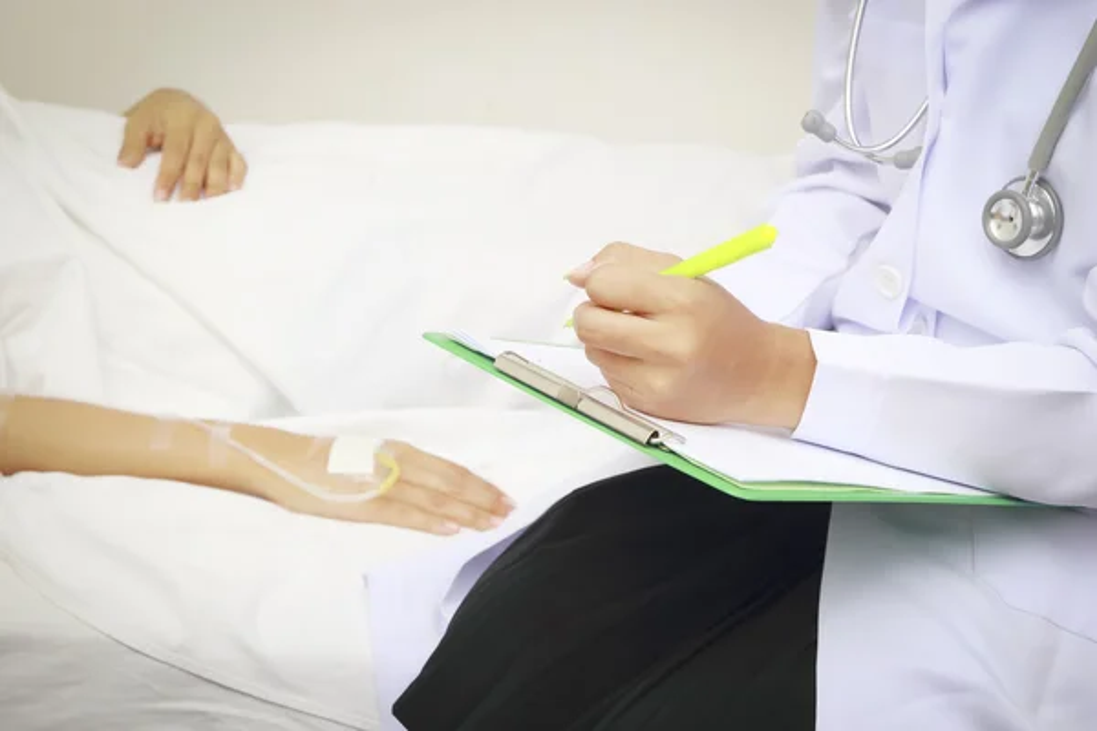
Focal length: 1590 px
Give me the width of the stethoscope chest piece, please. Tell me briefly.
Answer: Roughly 0.044 m.
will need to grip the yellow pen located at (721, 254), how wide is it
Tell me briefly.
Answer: About 0.012 m across.
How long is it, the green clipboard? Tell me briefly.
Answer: Around 0.295 m long.
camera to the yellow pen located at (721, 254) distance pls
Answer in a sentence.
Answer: I'd say 0.801 m.
